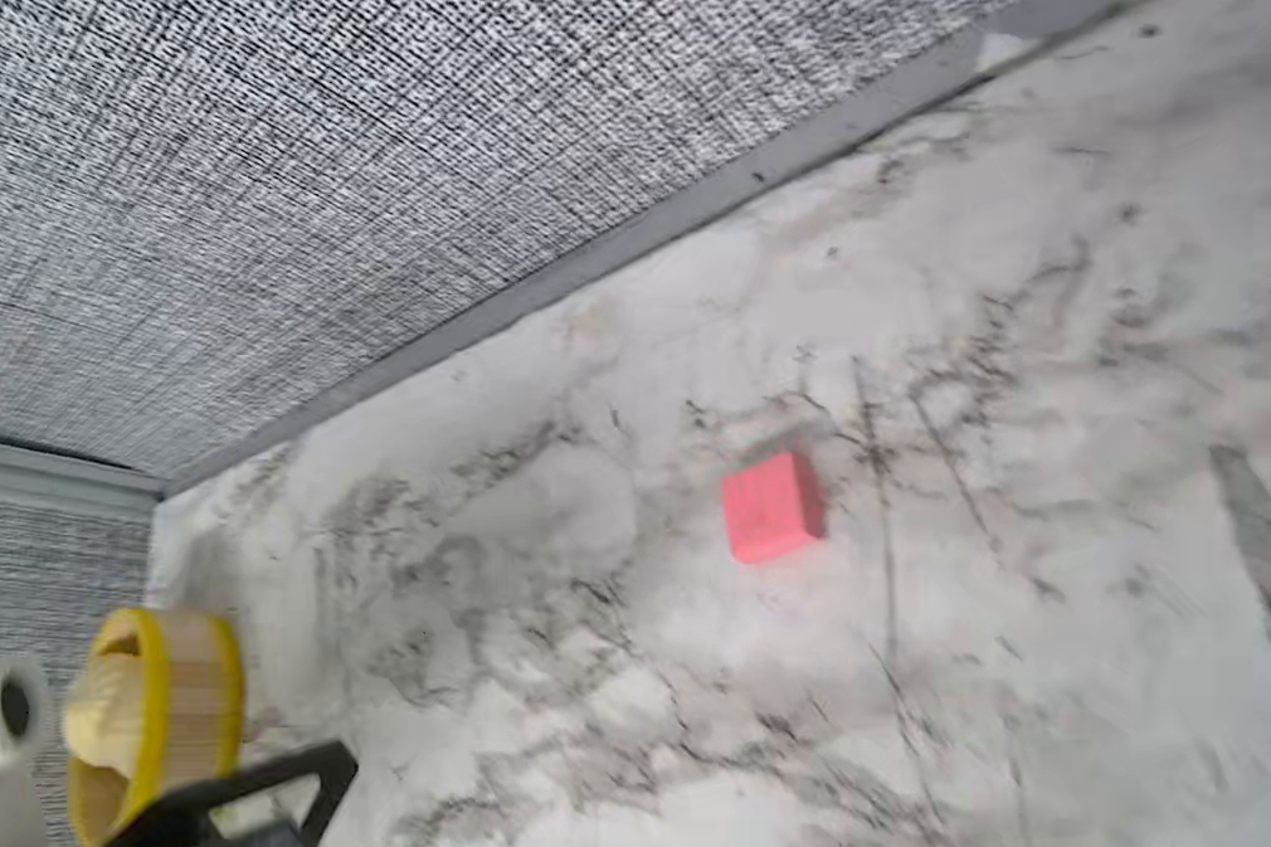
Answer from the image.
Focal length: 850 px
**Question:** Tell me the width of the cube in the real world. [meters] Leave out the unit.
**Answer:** 0.033

